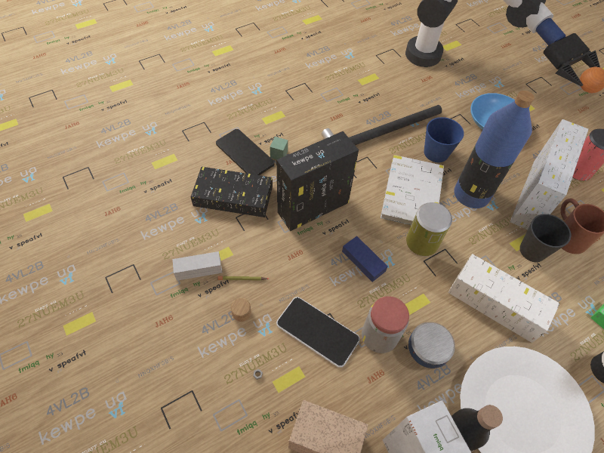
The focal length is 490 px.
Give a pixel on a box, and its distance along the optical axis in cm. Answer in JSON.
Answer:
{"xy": [315, 180], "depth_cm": 99.6}

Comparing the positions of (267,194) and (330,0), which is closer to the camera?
(267,194)

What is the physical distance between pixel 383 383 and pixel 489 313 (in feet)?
0.881

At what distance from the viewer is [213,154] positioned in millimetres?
1222

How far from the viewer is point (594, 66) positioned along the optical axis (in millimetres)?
1253

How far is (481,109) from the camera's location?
1.322m

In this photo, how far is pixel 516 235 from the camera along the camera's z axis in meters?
1.122

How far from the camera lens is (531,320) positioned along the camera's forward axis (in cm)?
93.7

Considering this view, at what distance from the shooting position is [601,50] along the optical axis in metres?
1.485

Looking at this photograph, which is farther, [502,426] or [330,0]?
[330,0]

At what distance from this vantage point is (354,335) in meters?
0.975

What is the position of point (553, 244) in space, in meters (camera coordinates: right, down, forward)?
(0.551, 0.041, 1.073)

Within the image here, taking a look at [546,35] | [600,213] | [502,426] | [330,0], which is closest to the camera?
[502,426]

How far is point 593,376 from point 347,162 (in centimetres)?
63.9

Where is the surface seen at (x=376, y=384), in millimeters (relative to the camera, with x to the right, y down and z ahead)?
(142, 302, 933)

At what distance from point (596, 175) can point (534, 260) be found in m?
0.334

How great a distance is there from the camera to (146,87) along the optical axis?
134.0cm

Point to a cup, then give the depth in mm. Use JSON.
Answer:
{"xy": [442, 134], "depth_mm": 1236}

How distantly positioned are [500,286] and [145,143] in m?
0.897

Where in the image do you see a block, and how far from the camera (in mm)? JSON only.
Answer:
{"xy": [197, 266], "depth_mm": 1015}
